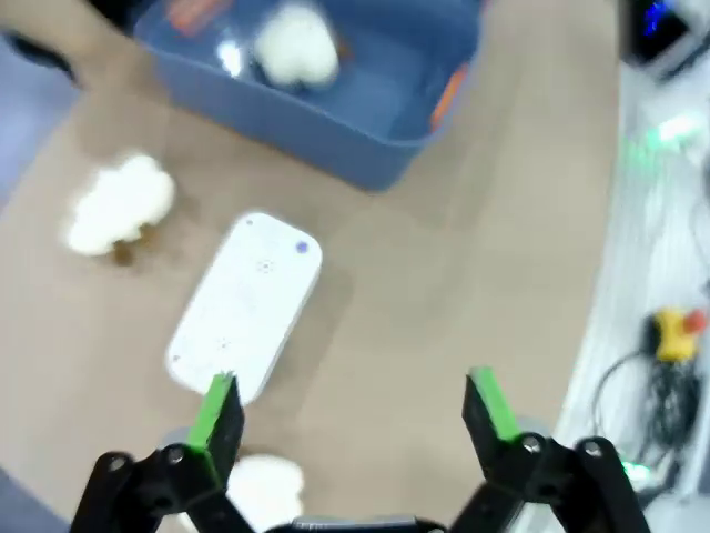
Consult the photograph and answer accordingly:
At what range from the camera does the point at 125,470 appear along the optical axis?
8.2cm

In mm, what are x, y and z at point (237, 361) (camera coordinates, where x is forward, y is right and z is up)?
(261, -79, -60)

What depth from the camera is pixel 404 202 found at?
0.362 m

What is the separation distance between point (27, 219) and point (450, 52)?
1.543 feet

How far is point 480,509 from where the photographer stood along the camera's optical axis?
7.2 centimetres

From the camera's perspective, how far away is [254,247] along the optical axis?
0.930ft

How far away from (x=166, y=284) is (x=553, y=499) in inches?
12.22

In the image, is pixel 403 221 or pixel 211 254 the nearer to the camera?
pixel 211 254

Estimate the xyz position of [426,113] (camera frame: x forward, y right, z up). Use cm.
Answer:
(38.0, 7.2, 16.0)

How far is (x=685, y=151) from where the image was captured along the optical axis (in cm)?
62.3

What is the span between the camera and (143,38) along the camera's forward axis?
0.879 feet

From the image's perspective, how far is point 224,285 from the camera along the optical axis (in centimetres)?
27.3

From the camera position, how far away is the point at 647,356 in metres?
0.533

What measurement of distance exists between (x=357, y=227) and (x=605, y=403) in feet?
1.527

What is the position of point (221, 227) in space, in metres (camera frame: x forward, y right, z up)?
(0.330, -0.114, 0.039)

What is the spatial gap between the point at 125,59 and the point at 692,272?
1001mm

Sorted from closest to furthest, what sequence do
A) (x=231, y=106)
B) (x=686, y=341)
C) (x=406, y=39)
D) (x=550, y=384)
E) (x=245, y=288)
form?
(x=245, y=288) < (x=231, y=106) < (x=550, y=384) < (x=406, y=39) < (x=686, y=341)

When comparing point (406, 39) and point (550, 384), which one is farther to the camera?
point (406, 39)

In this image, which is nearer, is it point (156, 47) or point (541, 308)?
point (156, 47)

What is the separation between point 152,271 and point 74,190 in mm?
124

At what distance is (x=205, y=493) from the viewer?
3.22 inches

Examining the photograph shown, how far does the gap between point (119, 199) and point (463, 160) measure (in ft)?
1.056

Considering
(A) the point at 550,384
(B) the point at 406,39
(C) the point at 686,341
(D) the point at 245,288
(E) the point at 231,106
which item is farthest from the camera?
(C) the point at 686,341
